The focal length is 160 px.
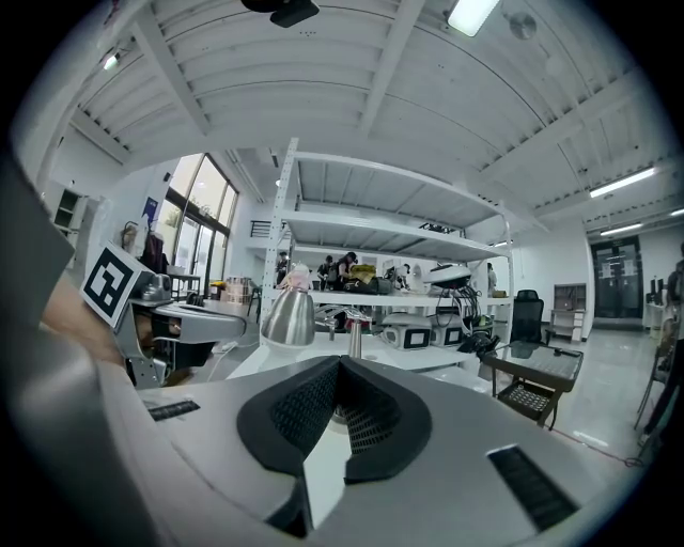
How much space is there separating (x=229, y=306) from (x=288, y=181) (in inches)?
168.23

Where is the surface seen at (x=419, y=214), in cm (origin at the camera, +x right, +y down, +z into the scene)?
(77.1, -58.6, 145.3)

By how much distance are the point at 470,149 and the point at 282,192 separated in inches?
91.82

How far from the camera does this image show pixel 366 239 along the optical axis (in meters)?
1.181

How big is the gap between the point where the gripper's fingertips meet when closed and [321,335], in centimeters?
115.8

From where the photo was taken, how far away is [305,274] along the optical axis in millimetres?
926

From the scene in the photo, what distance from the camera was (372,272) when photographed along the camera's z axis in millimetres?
1157

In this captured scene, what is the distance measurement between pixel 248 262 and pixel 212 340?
629.0 centimetres

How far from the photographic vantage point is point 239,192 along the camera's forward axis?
547.6 cm

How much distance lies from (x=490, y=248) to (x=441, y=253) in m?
0.413

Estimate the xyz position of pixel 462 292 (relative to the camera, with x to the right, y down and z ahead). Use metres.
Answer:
(0.807, 0.128, 0.928)

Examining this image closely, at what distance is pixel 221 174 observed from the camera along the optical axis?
4.153 metres

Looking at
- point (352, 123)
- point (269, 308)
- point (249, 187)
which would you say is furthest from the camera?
point (249, 187)

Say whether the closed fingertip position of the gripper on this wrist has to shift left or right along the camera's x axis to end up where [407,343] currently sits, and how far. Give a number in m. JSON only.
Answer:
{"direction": "right", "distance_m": 0.459}

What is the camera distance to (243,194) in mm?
5516

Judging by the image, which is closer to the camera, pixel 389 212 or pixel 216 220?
pixel 389 212

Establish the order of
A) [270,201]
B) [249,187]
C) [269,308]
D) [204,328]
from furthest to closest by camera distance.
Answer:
[270,201], [249,187], [269,308], [204,328]

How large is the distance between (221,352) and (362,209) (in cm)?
201.2

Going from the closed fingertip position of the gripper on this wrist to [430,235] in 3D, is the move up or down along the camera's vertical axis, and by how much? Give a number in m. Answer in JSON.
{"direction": "up", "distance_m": 0.282}

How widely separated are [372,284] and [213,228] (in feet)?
18.521

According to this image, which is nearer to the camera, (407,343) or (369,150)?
(407,343)

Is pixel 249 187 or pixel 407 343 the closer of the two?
pixel 407 343

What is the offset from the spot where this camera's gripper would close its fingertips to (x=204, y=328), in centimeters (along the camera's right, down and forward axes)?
(-13.8, 0.6, 2.8)

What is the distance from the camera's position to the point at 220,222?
4.698 m

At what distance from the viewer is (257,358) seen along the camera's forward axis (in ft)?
1.801

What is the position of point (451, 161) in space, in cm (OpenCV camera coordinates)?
(146.8, -149.2, 164.8)

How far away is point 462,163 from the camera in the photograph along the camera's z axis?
1.679 metres
